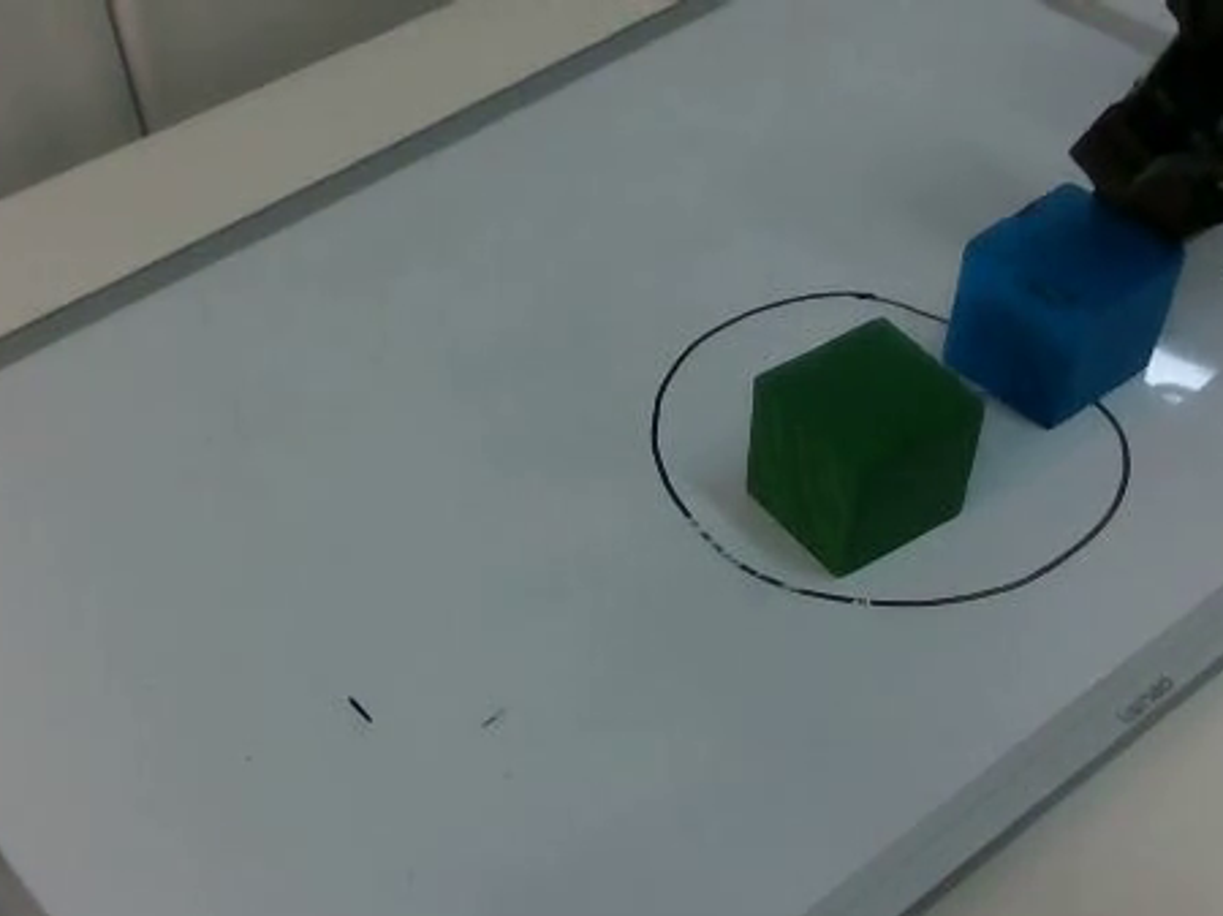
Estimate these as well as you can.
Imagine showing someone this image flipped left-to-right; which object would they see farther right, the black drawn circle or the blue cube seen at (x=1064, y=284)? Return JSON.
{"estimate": "the black drawn circle"}
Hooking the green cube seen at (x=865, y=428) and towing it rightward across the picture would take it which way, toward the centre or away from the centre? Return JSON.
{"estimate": "away from the centre"}
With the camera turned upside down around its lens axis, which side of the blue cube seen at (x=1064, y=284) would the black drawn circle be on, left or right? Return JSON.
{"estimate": "right"}
